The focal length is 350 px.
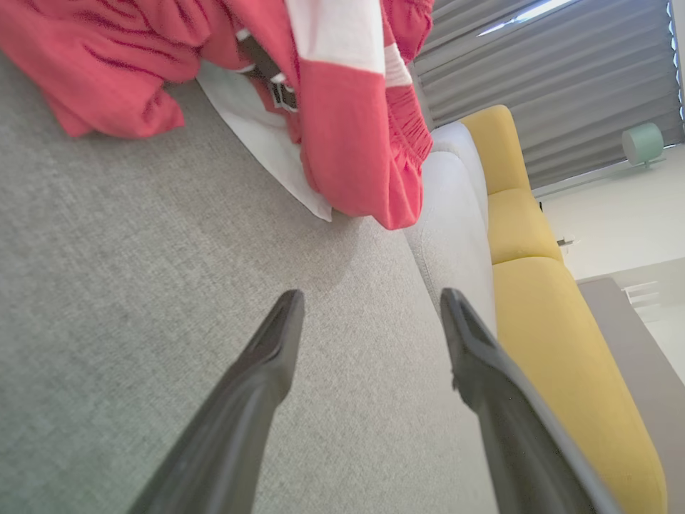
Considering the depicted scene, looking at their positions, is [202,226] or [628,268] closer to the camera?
[202,226]

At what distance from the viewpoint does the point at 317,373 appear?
189 millimetres

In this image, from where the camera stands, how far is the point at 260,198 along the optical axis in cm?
18.9

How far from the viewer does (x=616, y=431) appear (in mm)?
724

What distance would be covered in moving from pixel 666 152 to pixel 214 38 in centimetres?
407.3

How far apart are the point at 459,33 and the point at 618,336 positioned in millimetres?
2934

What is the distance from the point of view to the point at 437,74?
3297 mm

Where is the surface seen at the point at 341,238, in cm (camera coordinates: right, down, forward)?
(0.0, -1.3, 25.2)

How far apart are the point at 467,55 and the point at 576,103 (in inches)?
42.52

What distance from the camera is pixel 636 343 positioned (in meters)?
1.275

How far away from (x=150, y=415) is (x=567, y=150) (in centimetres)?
393.9

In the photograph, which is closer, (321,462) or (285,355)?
(285,355)

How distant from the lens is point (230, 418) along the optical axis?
0.066 m

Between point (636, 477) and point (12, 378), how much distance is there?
0.997 meters

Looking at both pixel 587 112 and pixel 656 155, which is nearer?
pixel 656 155

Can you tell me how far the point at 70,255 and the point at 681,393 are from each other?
5.138 ft

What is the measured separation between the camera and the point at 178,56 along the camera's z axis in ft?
0.445

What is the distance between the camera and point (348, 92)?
14.5 centimetres

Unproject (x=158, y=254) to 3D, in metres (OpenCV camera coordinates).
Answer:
(-0.069, -0.001, 0.135)

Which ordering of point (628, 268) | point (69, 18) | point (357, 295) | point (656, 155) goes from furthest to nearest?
point (656, 155), point (628, 268), point (357, 295), point (69, 18)

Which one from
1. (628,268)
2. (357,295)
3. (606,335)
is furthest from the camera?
(628,268)

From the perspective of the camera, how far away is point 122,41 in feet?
0.398

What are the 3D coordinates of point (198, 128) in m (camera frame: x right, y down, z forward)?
(-0.065, -0.059, 0.166)
